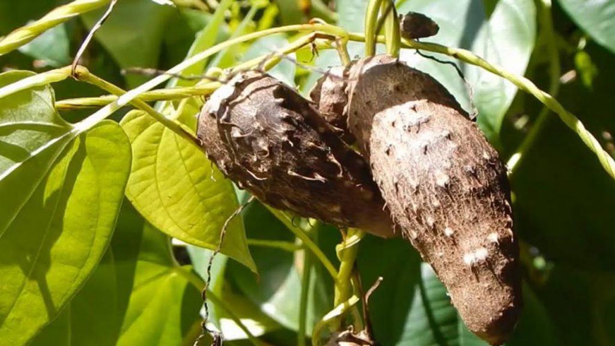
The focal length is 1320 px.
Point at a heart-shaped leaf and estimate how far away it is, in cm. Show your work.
Location: (181, 188)
Endpoints: (122, 119), (253, 270)
Span in the image = √((253 − 122)² + (270 − 119)²) = 200 px
Physical span ≈ 9.3 cm
Depth = focal length × physical span ÷ span in the image = 1320 × 9.3 ÷ 200 = 61.4 cm
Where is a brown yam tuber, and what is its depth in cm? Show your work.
Location: (441, 188)
Endpoints: (373, 57), (510, 331)
Span in the image = √((510 − 373)² + (331 − 57)²) = 306 px
Physical span ≈ 11.4 cm
Depth = focal length × physical span ÷ span in the image = 1320 × 11.4 ÷ 306 = 49.2 cm
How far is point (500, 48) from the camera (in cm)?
64.0
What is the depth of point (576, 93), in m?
0.80
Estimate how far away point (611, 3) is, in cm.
63.2
